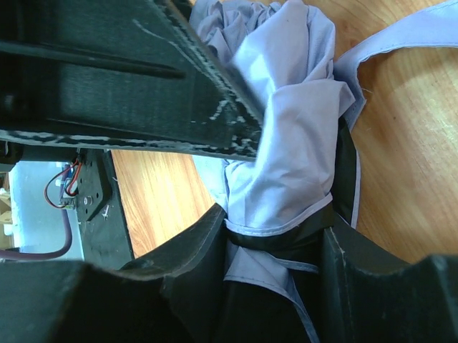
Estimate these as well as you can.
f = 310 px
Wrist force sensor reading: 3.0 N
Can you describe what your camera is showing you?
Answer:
Black gripper parts are closed around a bunched, pale bluish-grey cloth with a dark part, above a wooden surface, with some red and dark wires off to the left.
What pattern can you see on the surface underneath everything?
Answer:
It has a light brown wood grain.
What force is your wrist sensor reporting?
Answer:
My wrist force sensor reads 3.0 N.
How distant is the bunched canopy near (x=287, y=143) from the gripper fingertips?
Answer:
roughly 6.3 cm
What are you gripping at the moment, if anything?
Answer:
I'm gripping a bunched-up piece of pale bluish-grey and black fabric.
